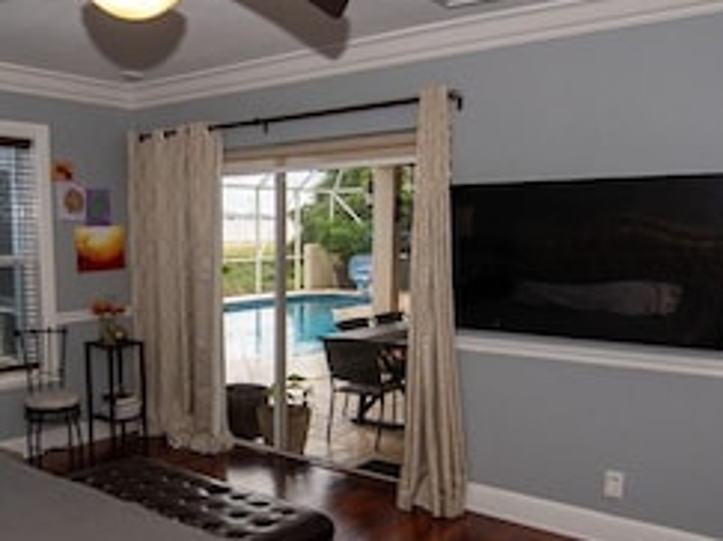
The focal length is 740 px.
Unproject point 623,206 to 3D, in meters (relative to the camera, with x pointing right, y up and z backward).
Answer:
(1.11, 0.25, -3.62)

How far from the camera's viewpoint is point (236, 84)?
472 cm

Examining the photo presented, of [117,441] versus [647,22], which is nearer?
[647,22]

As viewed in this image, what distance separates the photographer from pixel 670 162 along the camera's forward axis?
11.7 ft

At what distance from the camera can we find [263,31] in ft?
12.5

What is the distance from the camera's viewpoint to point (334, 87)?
14.5ft

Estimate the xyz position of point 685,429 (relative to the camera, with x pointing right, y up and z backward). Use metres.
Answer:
(1.38, -0.73, -3.54)

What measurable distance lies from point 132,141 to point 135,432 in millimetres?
2062

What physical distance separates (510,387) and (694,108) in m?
1.48

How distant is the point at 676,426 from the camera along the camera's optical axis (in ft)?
11.7

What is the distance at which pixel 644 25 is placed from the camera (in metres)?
3.61

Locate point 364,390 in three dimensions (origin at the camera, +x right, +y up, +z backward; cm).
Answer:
(-3, -83, -501)

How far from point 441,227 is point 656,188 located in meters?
0.96

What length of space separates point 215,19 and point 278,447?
270 cm

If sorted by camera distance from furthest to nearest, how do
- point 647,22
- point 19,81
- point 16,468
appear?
1. point 19,81
2. point 647,22
3. point 16,468

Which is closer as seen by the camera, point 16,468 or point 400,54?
point 16,468

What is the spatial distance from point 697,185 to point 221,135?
2.72m

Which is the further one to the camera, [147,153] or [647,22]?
[147,153]

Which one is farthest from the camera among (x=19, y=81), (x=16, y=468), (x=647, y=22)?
(x=19, y=81)

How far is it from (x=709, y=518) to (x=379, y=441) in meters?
2.17

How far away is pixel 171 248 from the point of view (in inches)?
192

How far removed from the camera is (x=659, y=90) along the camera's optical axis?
3.59 meters

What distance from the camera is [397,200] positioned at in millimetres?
5722
